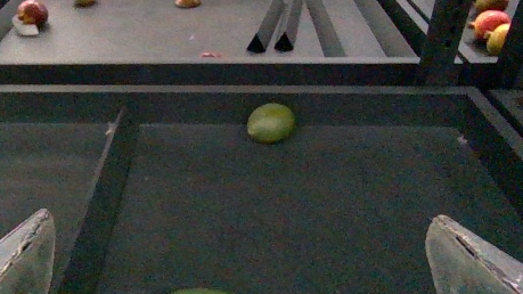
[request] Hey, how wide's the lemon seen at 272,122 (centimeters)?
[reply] 8.2 cm
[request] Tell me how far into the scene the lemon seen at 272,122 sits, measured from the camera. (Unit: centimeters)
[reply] 78.6 cm
